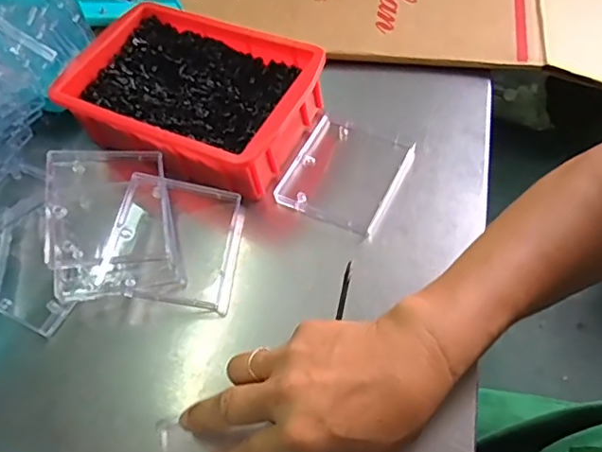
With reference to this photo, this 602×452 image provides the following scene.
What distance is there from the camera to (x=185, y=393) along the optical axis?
1.193 feet

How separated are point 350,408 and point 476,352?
0.076 meters

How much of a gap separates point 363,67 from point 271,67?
93 mm

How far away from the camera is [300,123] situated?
1.521 ft

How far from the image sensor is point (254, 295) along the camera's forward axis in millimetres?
398

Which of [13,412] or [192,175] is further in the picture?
[192,175]

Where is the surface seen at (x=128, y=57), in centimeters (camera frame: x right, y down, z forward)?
(-15.4, -15.2, 48.7)

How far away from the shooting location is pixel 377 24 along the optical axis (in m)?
0.523

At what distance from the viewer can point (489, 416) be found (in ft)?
1.749

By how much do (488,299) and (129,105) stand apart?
13.15 inches

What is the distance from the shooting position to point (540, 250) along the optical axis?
313 millimetres

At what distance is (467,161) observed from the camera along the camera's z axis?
1.435 ft

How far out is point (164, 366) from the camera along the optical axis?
380 mm

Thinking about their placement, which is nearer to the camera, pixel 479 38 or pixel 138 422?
pixel 138 422

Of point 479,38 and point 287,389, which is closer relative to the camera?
point 287,389

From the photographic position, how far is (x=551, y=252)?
0.312 meters

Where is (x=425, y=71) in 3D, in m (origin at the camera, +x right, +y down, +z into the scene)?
(0.118, -0.146, 0.495)

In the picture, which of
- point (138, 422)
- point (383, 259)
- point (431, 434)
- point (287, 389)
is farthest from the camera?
point (383, 259)

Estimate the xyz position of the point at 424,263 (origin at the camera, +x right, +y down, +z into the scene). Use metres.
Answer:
(0.093, 0.028, 0.394)

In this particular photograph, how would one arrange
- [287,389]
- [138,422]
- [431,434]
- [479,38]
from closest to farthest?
[287,389]
[431,434]
[138,422]
[479,38]

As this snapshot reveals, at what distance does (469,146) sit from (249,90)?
194mm

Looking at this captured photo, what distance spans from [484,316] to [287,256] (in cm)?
16.8

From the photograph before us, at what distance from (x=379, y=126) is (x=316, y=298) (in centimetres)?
16.5
